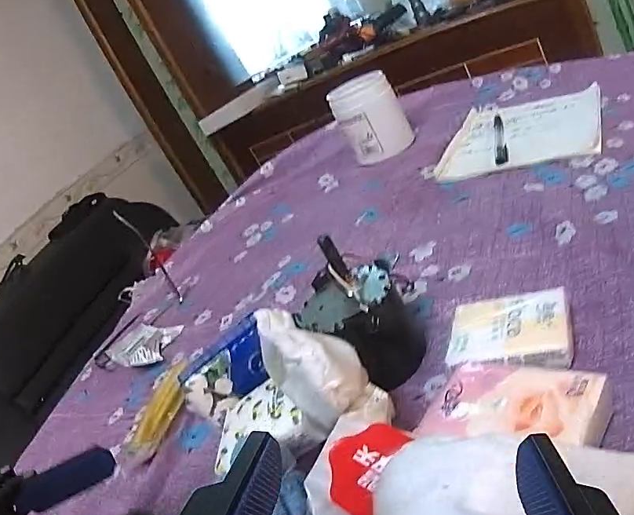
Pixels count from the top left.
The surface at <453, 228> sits 38 centimetres from the camera.
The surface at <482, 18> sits 106 centimetres from the camera.
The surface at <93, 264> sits 147 centimetres from the camera.
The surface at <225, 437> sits 27 centimetres from the camera.
